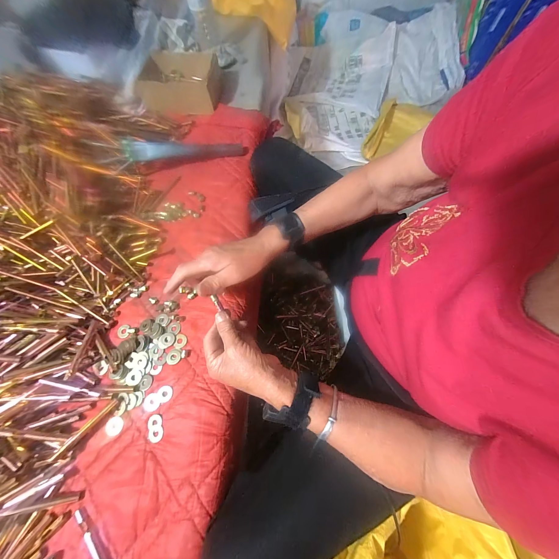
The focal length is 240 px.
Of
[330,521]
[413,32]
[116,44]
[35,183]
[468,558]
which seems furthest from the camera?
[413,32]

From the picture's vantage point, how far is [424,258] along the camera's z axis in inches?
9.62

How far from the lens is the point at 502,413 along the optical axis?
0.18 metres

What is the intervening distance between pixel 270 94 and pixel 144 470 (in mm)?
1224

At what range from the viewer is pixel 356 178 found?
13.61 inches

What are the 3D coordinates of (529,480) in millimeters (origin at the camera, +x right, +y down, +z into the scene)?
(176, 141, 166)

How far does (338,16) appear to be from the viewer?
119.8 centimetres

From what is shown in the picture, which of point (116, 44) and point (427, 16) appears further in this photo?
point (427, 16)

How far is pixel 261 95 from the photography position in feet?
2.19

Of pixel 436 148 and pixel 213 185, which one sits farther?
pixel 213 185

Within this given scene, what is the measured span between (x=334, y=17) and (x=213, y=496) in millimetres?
1893

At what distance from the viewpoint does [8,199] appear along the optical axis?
0.45 metres

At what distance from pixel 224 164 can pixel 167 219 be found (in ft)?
0.58

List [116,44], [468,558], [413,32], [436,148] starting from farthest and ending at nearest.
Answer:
1. [413,32]
2. [116,44]
3. [468,558]
4. [436,148]

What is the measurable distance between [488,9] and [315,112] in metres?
0.79

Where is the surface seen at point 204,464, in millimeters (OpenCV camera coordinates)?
(-99, 244, 312)

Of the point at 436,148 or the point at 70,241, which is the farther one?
the point at 70,241

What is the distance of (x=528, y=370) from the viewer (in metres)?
0.17

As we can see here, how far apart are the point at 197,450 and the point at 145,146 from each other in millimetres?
548

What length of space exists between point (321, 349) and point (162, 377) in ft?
1.45

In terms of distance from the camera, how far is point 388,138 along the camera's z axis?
1065 millimetres

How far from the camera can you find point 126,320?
15.99 inches

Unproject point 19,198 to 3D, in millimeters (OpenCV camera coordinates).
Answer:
(-494, -154, 451)
